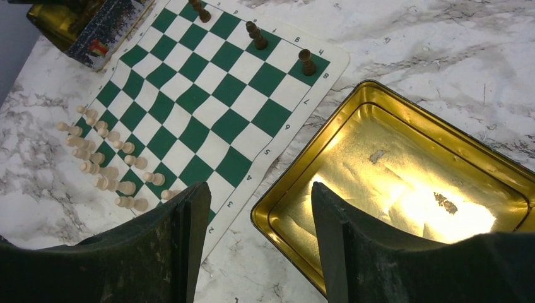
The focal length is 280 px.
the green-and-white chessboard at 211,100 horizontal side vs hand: left
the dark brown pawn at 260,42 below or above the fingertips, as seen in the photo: above
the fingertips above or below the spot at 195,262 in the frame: above
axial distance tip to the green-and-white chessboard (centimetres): 20
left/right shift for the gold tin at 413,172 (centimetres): right by 14
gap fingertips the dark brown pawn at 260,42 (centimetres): 25
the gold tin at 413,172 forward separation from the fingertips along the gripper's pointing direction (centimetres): 7
